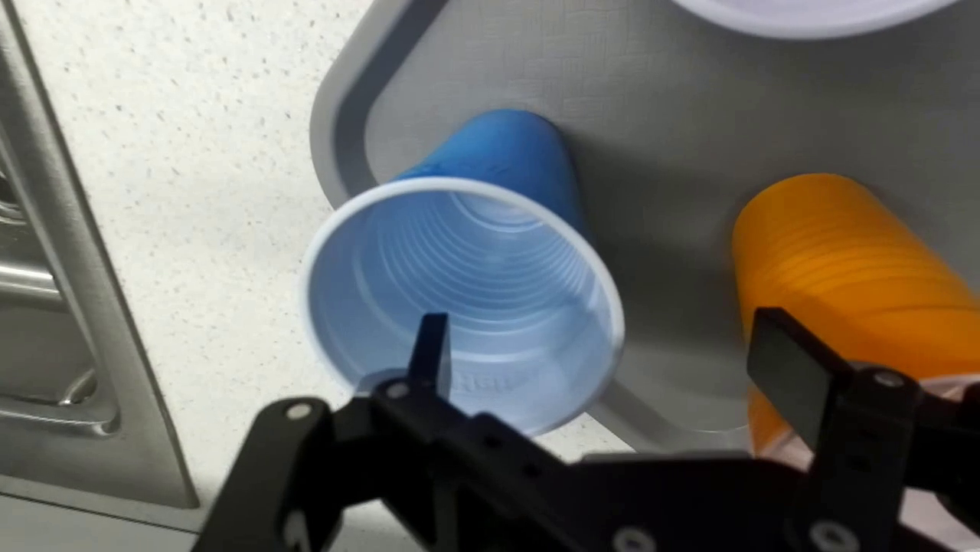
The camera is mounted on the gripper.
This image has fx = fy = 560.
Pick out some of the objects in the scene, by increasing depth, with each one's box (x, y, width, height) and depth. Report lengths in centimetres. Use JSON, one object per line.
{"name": "orange plastic cup", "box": [733, 174, 247, 293], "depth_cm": 17.6}
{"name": "gray plastic tray", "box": [311, 0, 669, 451], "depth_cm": 23.4}
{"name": "blue plastic cup", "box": [302, 110, 322, 325], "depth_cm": 25.9}
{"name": "stainless steel sink", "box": [0, 0, 198, 511], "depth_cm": 42.3}

